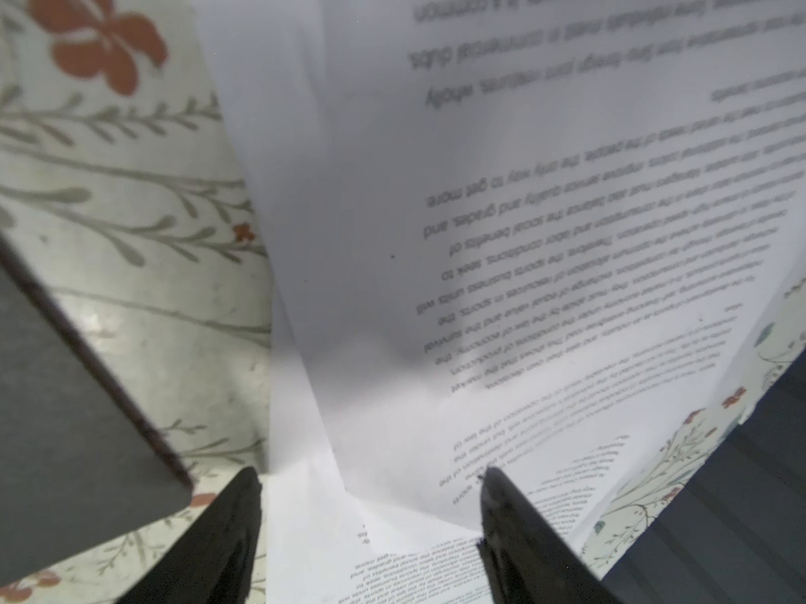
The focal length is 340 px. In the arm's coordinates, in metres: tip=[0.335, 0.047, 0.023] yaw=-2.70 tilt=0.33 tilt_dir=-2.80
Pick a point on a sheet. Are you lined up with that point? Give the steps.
Sheet: pixel (536, 181)
Going straight down, the gripper lands at: (356, 443)
Offset right in the picture ~ 0.046 m
Offset up in the picture ~ 0.072 m
Picture right, in the arm's axes = (cos(yaw), sin(yaw)) = (cos(-2.70), sin(-2.70)) = (-0.904, -0.427)
Picture up, in the arm's axes = (-sin(yaw), cos(yaw)) = (0.427, -0.904)
Move = offset right * picture right + offset up * picture up = 0.046 * (-0.904, -0.427) + 0.072 * (0.427, -0.904) = (-0.011, -0.085) m
Goal = tip + move = (0.335, 0.047) + (-0.011, -0.085) = (0.324, -0.038) m
Distance to move = sqrt((-0.011)**2 + (-0.085)**2) = 0.086 m
Lined up (within 0.02 m)? 0.086 >= 0.02, so no
